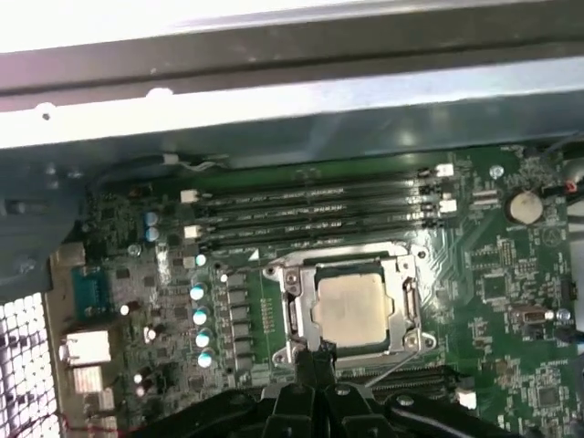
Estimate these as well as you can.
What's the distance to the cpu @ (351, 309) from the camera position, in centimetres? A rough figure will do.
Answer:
approximately 22 cm
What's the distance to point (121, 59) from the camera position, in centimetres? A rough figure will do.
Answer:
approximately 7 cm
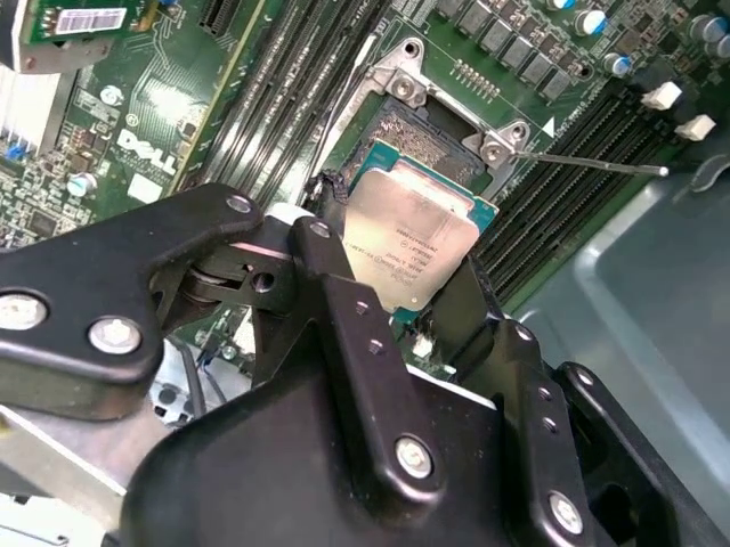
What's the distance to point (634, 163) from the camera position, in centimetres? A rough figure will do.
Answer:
approximately 19 cm
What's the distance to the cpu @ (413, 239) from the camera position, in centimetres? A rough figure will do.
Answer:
approximately 15 cm
